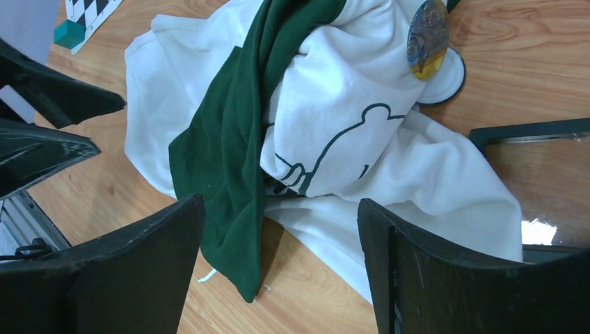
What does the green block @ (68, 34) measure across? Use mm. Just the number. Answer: 48
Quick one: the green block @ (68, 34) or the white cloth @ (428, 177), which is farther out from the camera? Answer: green block
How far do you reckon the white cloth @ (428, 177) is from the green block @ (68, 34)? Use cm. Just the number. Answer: 56.8
